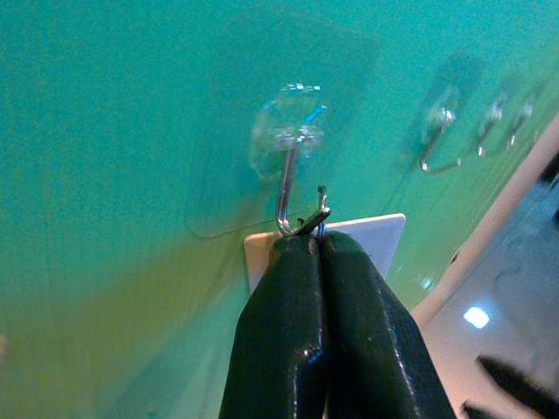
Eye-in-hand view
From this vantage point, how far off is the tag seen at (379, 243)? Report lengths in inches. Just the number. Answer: 5.7
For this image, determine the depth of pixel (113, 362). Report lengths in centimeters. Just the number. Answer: 11.3
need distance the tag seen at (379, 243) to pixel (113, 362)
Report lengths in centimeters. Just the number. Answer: 10.4
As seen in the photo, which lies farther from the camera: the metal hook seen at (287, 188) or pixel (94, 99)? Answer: metal hook seen at (287, 188)
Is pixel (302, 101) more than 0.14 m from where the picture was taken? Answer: No.
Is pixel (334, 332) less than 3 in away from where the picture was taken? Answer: Yes.
